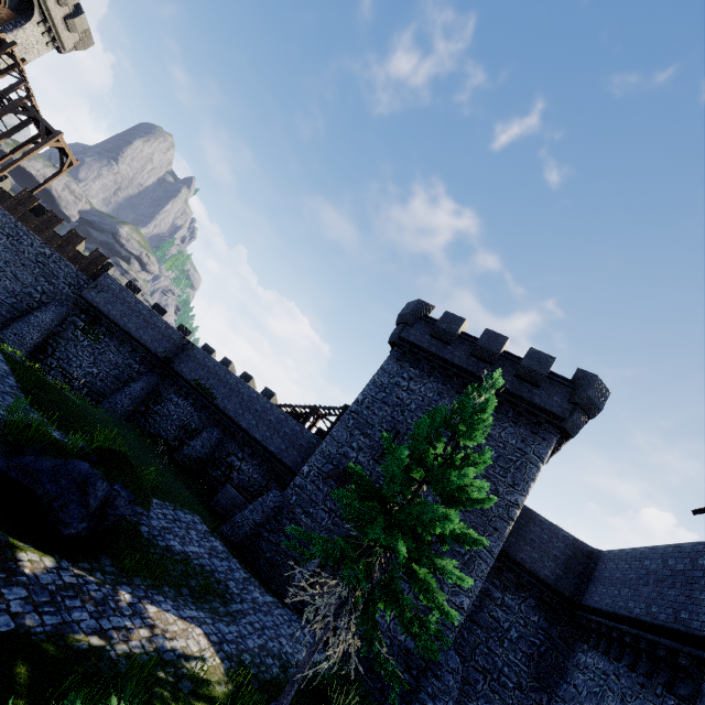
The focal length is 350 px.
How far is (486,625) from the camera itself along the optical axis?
16.5 meters

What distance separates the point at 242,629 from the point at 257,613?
5.78ft

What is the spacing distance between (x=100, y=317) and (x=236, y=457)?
51.8 ft

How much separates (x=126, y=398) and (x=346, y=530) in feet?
67.3

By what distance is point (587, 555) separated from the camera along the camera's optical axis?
16.4m

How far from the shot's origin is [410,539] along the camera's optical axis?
8.71 metres

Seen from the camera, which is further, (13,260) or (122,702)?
(13,260)

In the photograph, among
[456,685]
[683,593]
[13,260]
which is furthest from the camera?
[13,260]

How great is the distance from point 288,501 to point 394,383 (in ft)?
28.2

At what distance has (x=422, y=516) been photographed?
333 inches

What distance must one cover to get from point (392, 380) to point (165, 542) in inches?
517

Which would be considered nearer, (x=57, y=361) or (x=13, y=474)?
(x=13, y=474)

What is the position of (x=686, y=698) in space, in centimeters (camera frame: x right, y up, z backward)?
(766, -794, -808)

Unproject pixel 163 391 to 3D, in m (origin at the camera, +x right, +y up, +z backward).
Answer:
(-15.21, -3.15, -28.38)

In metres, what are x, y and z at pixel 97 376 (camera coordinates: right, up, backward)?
(-20.02, -1.86, -27.67)

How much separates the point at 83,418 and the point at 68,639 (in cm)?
1347

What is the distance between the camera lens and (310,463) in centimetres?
1919

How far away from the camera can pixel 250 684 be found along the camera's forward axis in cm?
908

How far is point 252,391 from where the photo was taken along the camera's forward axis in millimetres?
26000

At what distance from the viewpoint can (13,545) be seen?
7.45m

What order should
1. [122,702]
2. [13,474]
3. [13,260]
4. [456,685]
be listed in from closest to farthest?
[122,702] → [13,474] → [456,685] → [13,260]

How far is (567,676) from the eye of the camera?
46.1 feet
